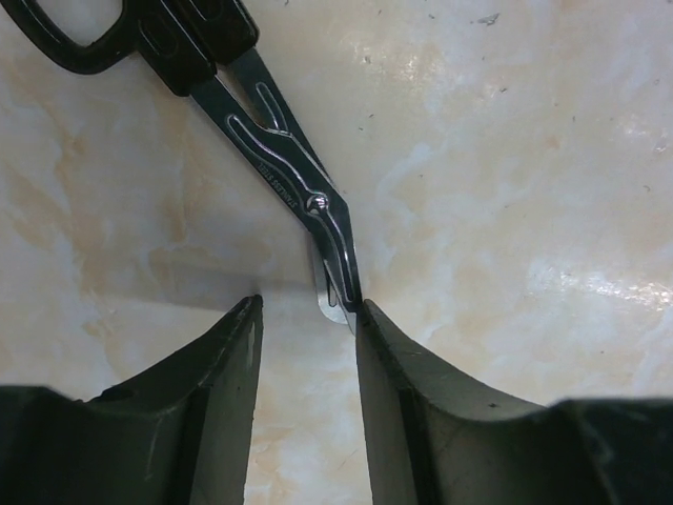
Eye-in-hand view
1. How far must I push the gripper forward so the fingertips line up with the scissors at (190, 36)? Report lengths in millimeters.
26 millimeters
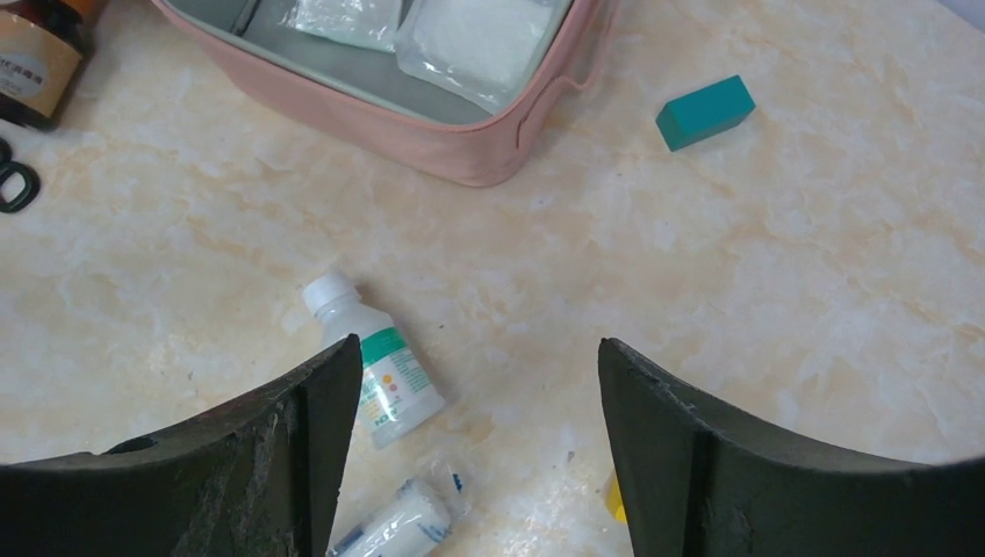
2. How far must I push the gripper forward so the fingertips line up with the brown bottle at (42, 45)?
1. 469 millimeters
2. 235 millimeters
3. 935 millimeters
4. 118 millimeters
2.
